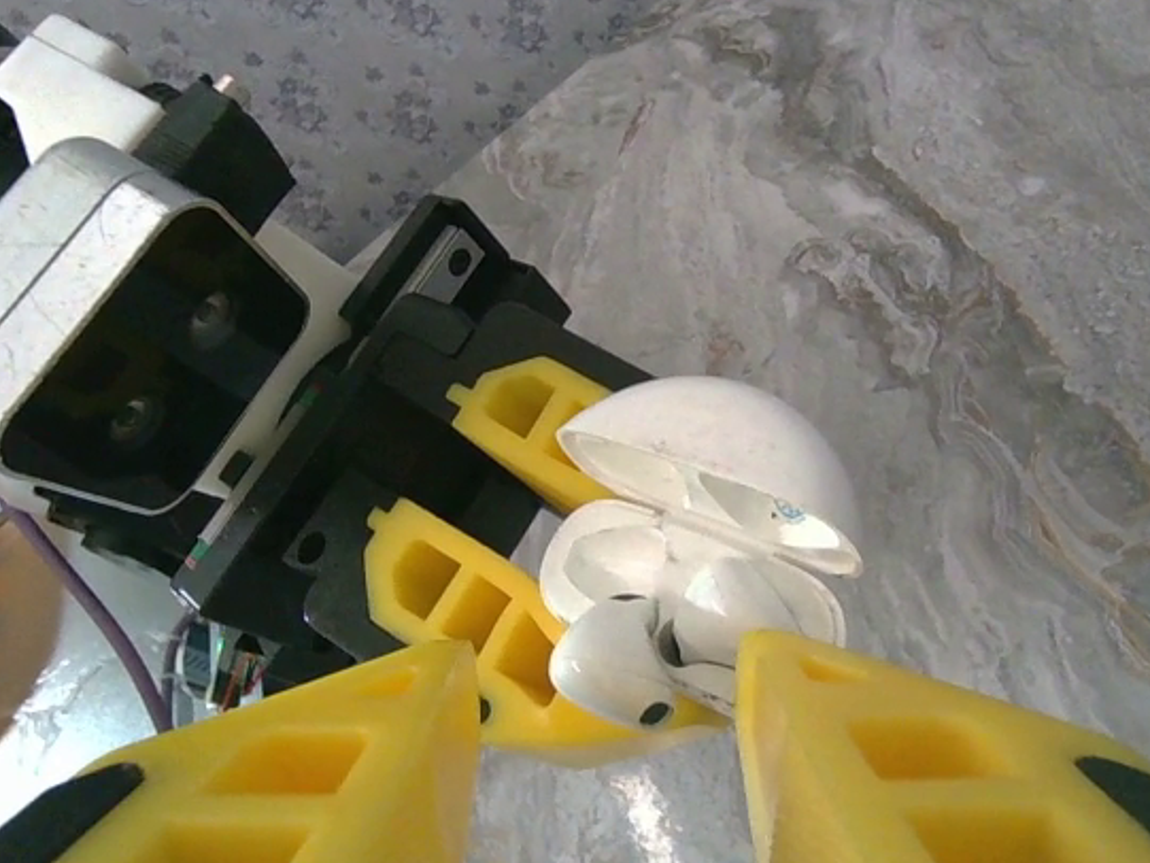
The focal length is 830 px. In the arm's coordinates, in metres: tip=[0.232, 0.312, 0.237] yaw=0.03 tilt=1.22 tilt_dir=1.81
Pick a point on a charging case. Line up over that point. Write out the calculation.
Charging case: at (715, 470)
Going straight down, the gripper lands at: (675, 717)
Error right in the picture ~ 0.015 m
Error up in the picture ~ 0.024 m
Picture right, in the arm's axes = (cos(yaw), sin(yaw)) = (cos(0.03), sin(0.03)) = (1.000, 0.030)
Picture up, in the arm's axes = (-sin(yaw), cos(yaw)) = (-0.030, 1.000)
Move = error right * picture right + error up * picture up = 0.015 * (1.000, 0.030) + 0.024 * (-0.030, 1.000) = (0.014, 0.024) m
Target = tip + move = (0.232, 0.312) + (0.014, 0.024) = (0.246, 0.336) m
Distance to move = sqrt(0.014**2 + 0.024**2) = 0.028 m
Lined up before the move (within 0.02 m)? 0.028 >= 0.02, so no
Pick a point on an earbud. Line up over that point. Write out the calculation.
Earbud: at (606, 668)
Going straight down, the gripper lands at: (675, 717)
Error right in the picture ~ -0.006 m
Error up in the picture ~ 0.005 m
Picture right, in the arm's axes = (cos(yaw), sin(yaw)) = (cos(0.03), sin(0.03)) = (1.000, 0.030)
Picture up, in the arm's axes = (-sin(yaw), cos(yaw)) = (-0.030, 1.000)
Move = error right * picture right + error up * picture up = -0.006 * (1.000, 0.030) + 0.005 * (-0.030, 1.000) = (-0.006, 0.005) m
Target = tip + move = (0.232, 0.312) + (-0.006, 0.005) = (0.226, 0.317) m
Distance to move = sqrt((-0.006)**2 + 0.005**2) = 0.008 m
Lined up before the move (within 0.02 m)? 0.008 < 0.02, so yes
